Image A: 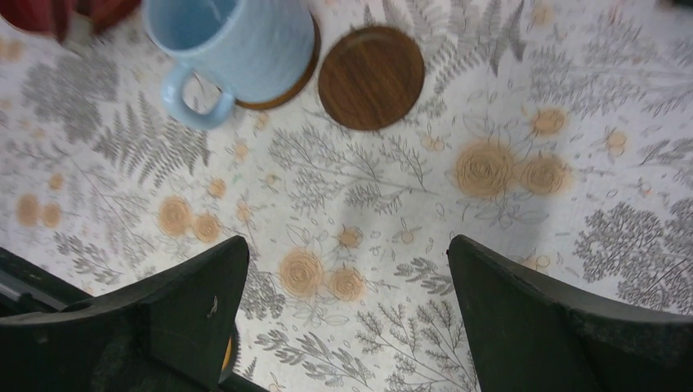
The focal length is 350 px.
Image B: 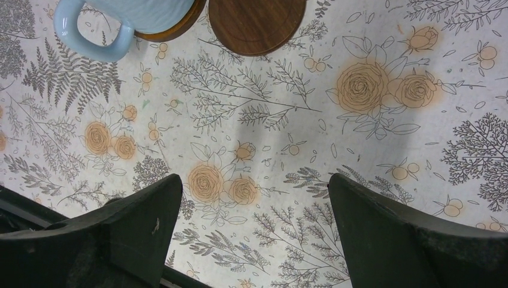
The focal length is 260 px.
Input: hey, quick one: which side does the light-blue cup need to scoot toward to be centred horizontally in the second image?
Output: Right.
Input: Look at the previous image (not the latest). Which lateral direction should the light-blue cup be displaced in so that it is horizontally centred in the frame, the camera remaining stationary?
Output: Right.
